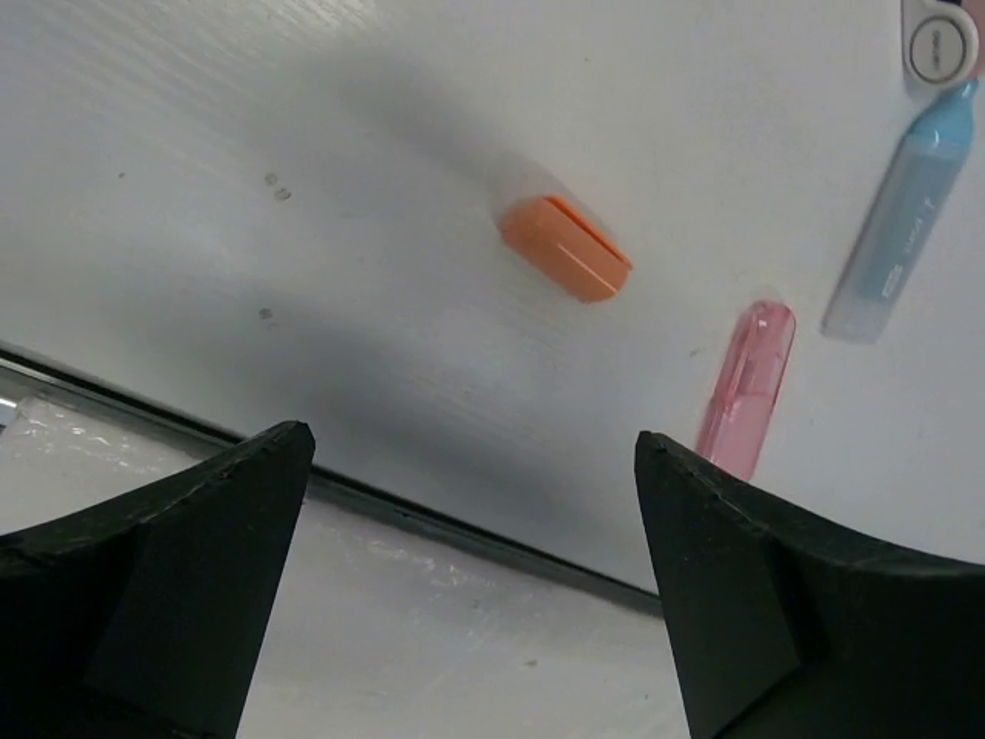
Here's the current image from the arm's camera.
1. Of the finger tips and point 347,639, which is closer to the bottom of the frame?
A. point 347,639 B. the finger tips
A
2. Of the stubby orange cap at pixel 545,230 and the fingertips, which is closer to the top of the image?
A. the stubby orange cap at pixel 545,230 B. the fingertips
A
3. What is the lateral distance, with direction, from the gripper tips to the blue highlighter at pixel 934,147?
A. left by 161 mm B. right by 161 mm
B
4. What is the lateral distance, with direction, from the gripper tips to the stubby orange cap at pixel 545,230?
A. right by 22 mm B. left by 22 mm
A
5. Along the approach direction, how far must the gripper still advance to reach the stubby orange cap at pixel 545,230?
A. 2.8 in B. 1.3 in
A
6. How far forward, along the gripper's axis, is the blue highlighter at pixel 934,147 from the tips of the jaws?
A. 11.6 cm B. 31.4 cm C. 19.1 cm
A
